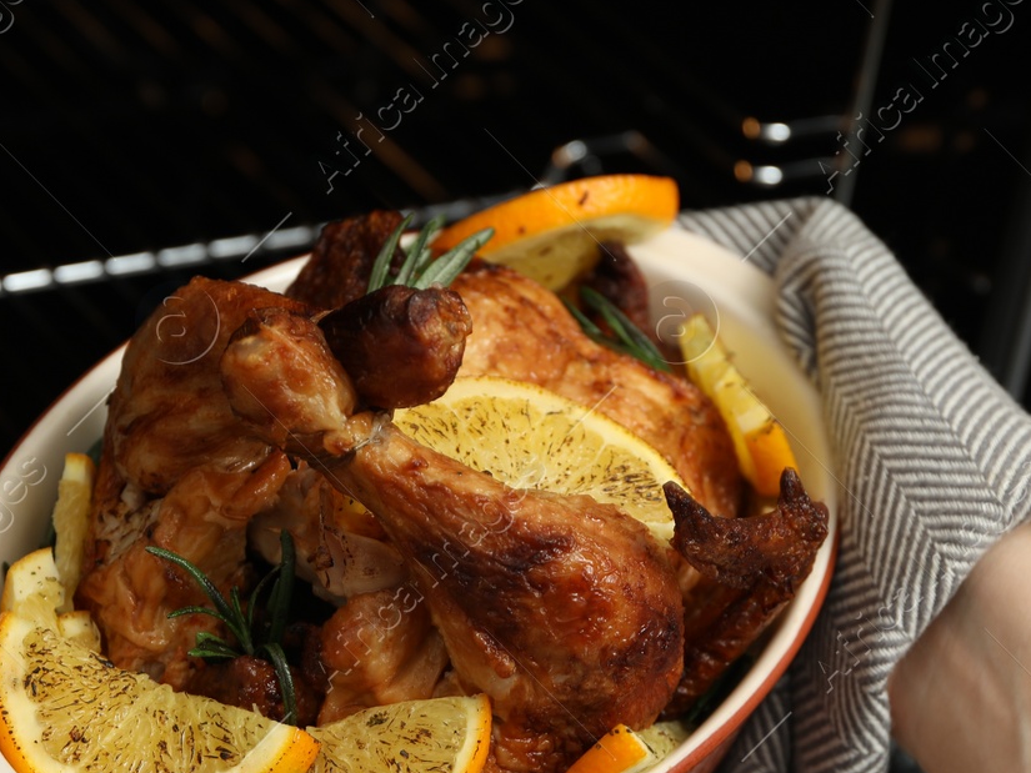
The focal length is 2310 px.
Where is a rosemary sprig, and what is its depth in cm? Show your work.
Position in the image: (246, 618)
Endpoints: (160, 546), (294, 722)
Apparent size = √((294 - 160)² + (722 - 546)²) = 221 px
True size ≈ 5.3 cm
Depth = focal length · true size / apparent size = 2310 · 5.3 / 221 = 55.4 cm
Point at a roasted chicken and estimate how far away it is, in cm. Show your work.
Position in the image: (424, 518)
Endpoints: (113, 416), (772, 620)
Apparent size = √((772 - 113)² + (620 - 416)²) = 690 px
True size ≈ 16.0 cm
Depth = focal length · true size / apparent size = 2310 · 16.0 / 690 = 53.6 cm
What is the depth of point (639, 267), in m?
0.635
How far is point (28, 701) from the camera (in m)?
0.530
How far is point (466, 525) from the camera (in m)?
0.513
